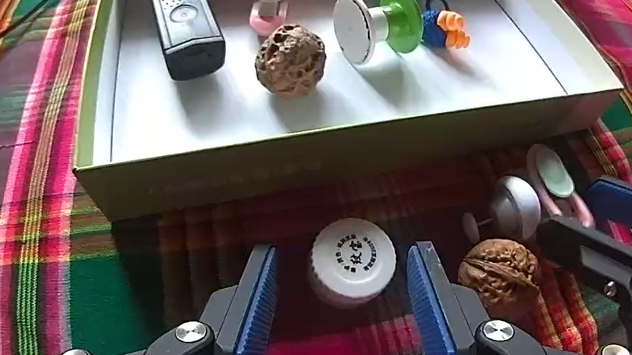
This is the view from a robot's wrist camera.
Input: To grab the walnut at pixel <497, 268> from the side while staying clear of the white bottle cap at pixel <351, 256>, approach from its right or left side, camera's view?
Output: Right
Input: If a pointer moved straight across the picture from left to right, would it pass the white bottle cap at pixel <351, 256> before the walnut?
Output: Yes
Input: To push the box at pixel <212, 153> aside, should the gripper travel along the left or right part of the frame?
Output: Left
